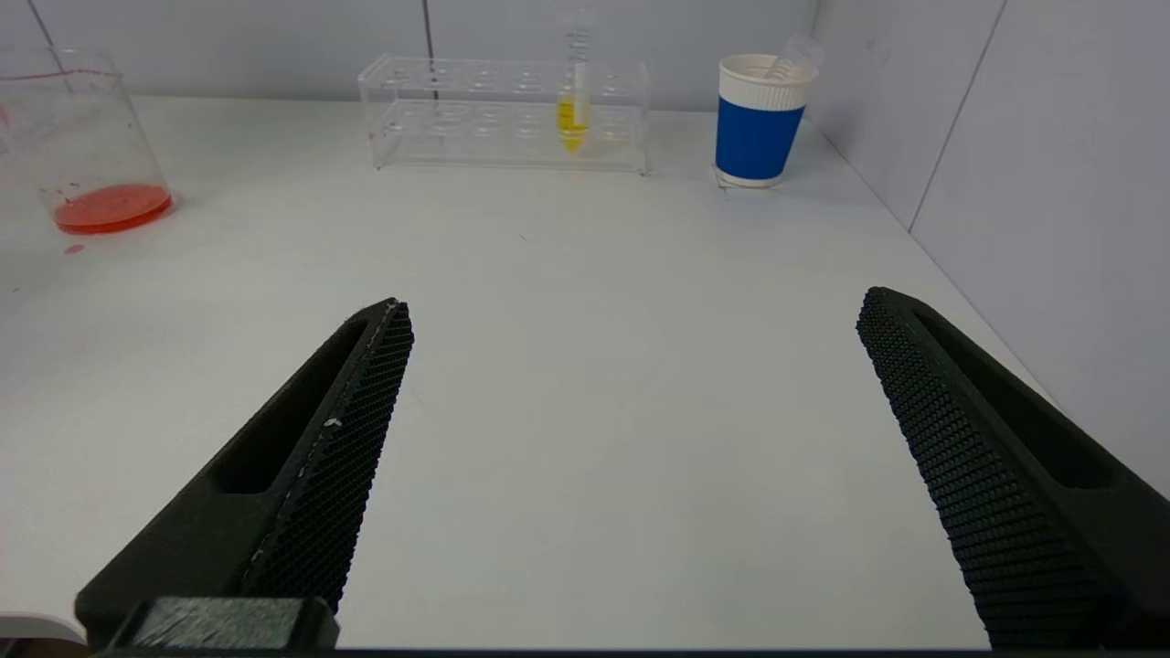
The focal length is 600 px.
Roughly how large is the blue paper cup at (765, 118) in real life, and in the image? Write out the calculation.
Real size ≈ 11.1 cm
Endpoints: (761, 186), (769, 55)
Size in the image = √((769 - 761)² + (186 - 55)²) = 131 px
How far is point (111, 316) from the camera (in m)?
0.341
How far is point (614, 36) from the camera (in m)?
0.629
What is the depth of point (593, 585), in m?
0.225
